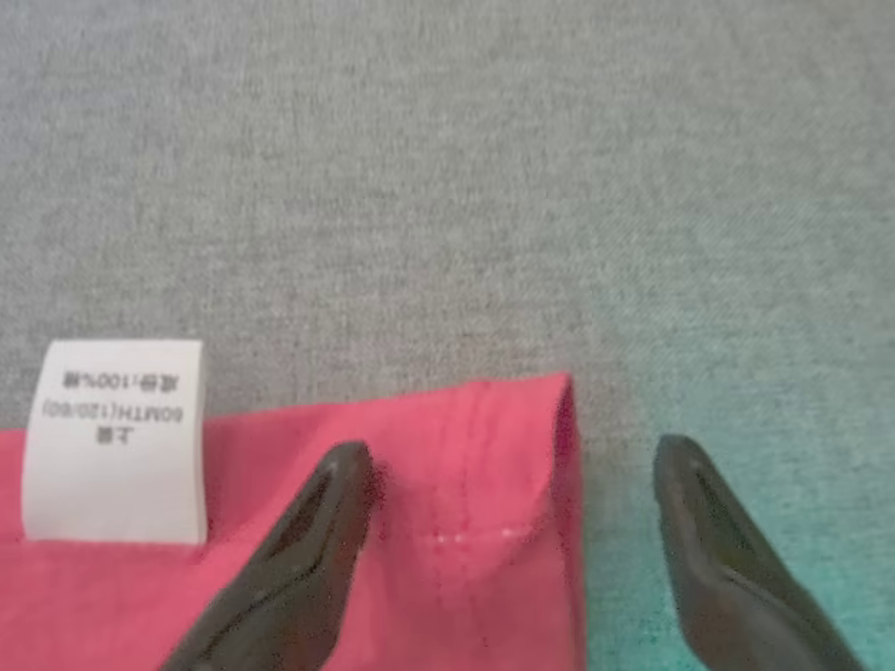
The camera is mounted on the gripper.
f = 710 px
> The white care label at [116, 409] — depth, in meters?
The distance between the lens and the white care label at [116, 409] is 0.105m.
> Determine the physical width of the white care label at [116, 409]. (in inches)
The breadth of the white care label at [116, 409] is about 1.0in.
